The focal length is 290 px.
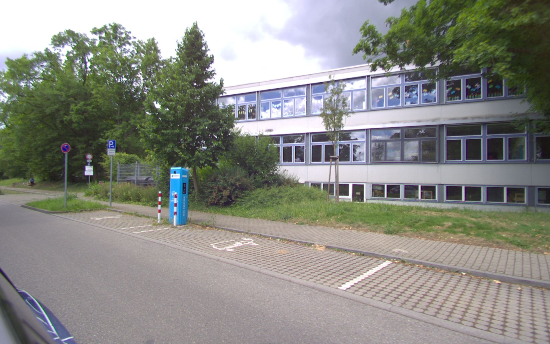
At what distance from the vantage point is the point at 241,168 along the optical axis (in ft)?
42.9

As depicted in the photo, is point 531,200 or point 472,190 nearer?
point 531,200

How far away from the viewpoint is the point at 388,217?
8646 mm

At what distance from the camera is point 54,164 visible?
1298 inches

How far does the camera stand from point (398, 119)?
20.2 metres

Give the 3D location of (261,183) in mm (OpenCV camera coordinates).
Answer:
(-423, 564, 13936)

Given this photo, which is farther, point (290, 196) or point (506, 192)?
point (506, 192)

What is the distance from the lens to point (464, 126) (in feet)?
64.0

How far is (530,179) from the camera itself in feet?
55.4

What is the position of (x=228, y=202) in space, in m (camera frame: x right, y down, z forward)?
(-1.79, 1.28, 12.10)

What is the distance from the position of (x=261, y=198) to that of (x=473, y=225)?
756cm

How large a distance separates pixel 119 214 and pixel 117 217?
1.01m

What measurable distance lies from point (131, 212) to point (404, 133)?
17.7m

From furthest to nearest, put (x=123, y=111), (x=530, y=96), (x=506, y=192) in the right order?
(x=123, y=111), (x=506, y=192), (x=530, y=96)

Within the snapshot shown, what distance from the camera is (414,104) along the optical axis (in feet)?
65.0

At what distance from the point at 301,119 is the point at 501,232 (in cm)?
1807

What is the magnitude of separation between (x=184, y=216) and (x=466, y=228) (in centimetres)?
761

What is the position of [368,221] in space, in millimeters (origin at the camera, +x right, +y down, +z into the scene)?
(2776, 1397, 8143)

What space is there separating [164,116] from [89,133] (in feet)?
96.9

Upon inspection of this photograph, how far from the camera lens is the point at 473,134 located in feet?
73.5

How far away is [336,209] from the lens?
9425mm

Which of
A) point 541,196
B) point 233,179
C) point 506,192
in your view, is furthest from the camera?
point 506,192

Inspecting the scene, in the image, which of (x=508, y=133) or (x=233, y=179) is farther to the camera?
(x=508, y=133)
